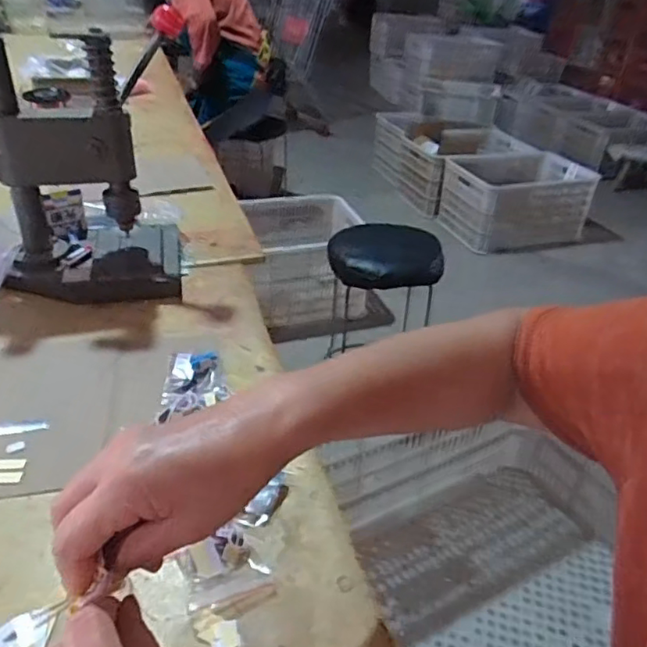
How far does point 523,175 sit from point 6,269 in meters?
1.878

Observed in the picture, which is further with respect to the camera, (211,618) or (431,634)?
(431,634)

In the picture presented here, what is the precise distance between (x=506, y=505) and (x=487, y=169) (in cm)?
154.8

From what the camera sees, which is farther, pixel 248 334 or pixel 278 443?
pixel 248 334

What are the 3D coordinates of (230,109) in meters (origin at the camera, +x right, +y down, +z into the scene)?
(-0.374, -0.857, 2.265)

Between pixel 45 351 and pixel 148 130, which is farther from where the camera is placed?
pixel 148 130

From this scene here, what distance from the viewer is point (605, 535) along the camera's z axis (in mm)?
887

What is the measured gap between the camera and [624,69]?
1838 mm

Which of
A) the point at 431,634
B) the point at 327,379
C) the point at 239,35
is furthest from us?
the point at 239,35

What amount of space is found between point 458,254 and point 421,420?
1874 millimetres

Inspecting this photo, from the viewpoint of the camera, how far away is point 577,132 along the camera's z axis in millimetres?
2181

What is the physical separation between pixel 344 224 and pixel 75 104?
3.495 ft

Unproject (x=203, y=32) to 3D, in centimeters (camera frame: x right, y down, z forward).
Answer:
(-39.8, -96.7, 187.2)

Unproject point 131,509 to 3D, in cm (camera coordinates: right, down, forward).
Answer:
(-9.4, 9.1, 28.4)

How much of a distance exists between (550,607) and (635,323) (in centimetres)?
64.8

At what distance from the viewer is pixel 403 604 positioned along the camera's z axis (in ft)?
2.723

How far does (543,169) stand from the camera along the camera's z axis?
210.2cm

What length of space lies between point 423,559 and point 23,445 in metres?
0.614

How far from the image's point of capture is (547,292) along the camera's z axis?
211.5 centimetres

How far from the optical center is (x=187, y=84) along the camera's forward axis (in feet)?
6.907

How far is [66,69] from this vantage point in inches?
56.30

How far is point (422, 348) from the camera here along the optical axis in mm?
396

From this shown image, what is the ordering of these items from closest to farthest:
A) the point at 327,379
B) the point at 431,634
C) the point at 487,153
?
the point at 327,379 < the point at 431,634 < the point at 487,153
